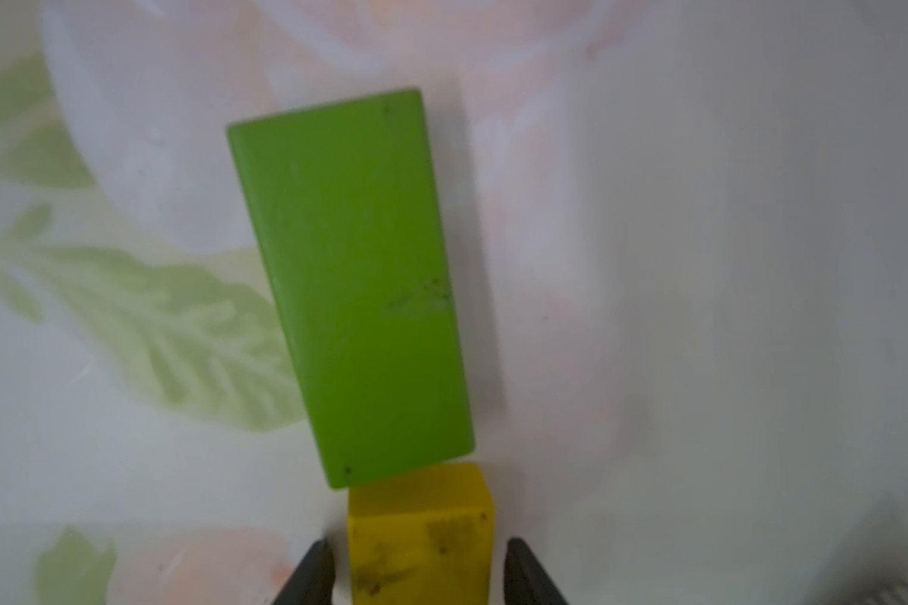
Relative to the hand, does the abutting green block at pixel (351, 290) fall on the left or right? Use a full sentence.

Horizontally, the abutting green block at pixel (351, 290) is offset from the gripper to the left.

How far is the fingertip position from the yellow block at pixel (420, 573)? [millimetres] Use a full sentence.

Measured at the fingertips, my distance to the yellow block at pixel (420, 573) is 10 millimetres.

